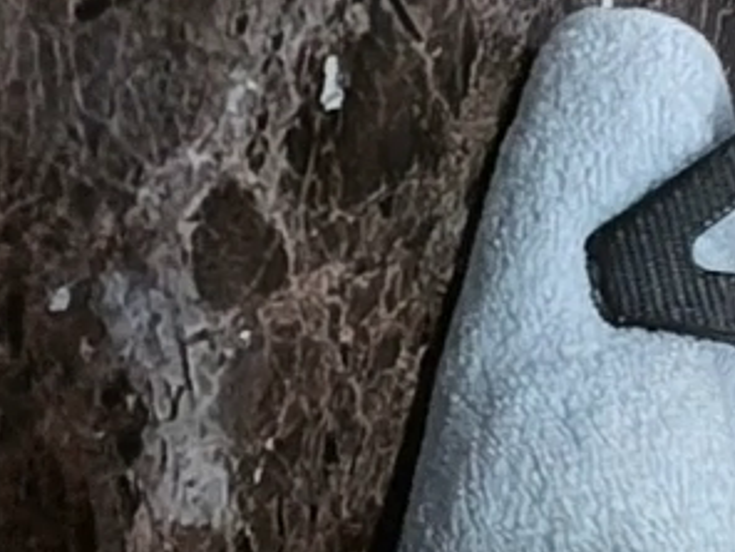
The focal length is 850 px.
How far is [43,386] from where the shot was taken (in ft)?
0.313

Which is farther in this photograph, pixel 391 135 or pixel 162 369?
pixel 391 135

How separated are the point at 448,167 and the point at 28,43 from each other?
0.075 metres

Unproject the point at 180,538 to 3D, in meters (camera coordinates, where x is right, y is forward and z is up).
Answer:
(-0.025, 0.110, -0.036)

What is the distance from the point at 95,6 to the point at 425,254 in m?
0.069

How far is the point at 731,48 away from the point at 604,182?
4.92 inches

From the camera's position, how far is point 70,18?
0.305ft

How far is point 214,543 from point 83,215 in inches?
1.93

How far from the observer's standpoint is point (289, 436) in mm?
123

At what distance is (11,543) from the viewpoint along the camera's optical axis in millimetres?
93

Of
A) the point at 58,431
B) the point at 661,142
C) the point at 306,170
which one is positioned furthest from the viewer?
the point at 661,142

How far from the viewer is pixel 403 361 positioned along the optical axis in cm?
13.9

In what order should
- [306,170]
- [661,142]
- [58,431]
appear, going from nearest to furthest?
[58,431]
[306,170]
[661,142]

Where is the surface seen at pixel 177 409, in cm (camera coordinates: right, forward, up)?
(-2.5, 10.9, -1.8)

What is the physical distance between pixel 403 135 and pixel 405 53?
1.3 centimetres

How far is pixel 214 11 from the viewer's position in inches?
4.22

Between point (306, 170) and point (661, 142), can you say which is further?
point (661, 142)

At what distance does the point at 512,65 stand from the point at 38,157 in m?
0.093

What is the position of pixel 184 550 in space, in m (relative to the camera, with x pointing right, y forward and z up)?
(-0.025, 0.111, -0.038)

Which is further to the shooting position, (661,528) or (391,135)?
(391,135)

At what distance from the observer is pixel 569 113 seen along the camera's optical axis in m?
0.141

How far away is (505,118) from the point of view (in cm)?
15.3

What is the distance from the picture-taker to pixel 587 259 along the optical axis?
134mm
